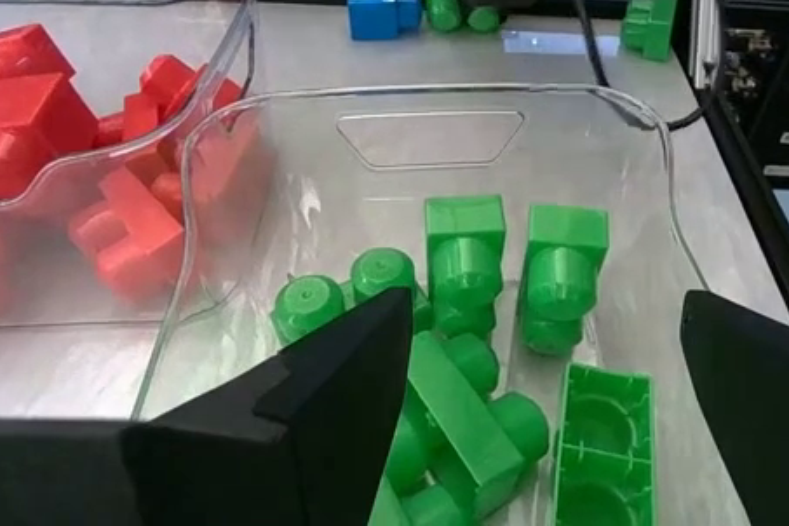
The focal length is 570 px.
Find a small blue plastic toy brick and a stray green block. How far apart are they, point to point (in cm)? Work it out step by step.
Small blue plastic toy brick: at (387, 13), depth ~ 44.9 cm
Stray green block: at (650, 14), depth ~ 44.9 cm
Gap across the image ~ 21.0 cm
Depth gap = 44.9 - 44.9 = 0.0 cm
Straight-line distance = sqrt(gap across the image**2 + depth gap**2) = sqrt(21.0**2 + 0.0**2) = 21.0 cm
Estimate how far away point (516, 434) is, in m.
0.20
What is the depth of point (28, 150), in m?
0.24
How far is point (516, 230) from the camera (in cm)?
31.9
